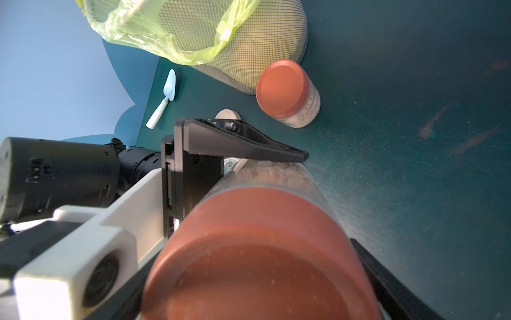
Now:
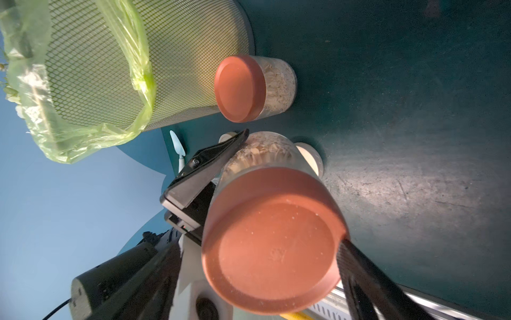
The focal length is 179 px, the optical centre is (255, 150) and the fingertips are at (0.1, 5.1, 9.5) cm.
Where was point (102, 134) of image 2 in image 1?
[162, 41]
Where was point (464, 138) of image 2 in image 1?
[397, 219]
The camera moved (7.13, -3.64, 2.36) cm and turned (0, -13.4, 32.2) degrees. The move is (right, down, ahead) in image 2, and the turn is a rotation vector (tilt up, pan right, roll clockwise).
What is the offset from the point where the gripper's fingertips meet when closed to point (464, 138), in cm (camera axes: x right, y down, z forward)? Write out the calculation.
In image 1: (397, 219)
Lens distortion: small, but non-square pixels can throw off triangulation
Estimated depth ≈ 18.7 cm
Right of the camera ≈ 21.8 cm
Down from the camera ≈ -1.1 cm
Offset = (right, down, depth) - fingertips = (21.8, -1.1, 18.7) - (0.1, 5.1, 9.5) = (21.7, -6.2, 9.2) cm
Between the fingers? no
